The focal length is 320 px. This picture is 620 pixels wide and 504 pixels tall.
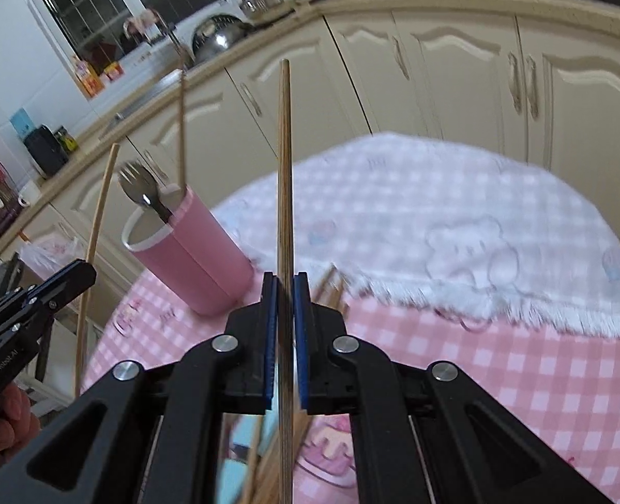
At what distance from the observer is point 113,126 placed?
3.345 feet

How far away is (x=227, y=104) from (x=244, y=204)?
0.794m

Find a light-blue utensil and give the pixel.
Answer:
[231,479]

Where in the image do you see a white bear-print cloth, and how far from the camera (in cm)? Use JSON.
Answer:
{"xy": [438, 225], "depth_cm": 26.1}

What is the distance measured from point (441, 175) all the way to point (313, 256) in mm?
151

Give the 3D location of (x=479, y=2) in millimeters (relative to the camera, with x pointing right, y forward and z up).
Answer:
(354, 419, 469)

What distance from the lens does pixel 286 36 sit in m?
0.954

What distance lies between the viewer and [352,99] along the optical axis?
1219 mm

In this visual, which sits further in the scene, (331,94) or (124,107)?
(124,107)

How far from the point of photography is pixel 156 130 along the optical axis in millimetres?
962

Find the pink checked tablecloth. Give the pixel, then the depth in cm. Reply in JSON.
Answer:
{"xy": [516, 381], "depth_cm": 16.2}

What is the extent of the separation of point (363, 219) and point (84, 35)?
173.6 centimetres

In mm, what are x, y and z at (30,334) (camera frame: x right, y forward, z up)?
(-150, 121, -54)

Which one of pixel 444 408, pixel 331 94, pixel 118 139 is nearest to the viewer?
pixel 444 408

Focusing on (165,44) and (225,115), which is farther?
(165,44)

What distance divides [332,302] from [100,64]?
1.721 metres

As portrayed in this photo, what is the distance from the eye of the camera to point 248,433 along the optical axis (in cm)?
21.0

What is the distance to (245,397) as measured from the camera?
67mm

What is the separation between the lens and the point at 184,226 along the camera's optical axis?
24.2 centimetres

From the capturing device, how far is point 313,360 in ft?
0.255
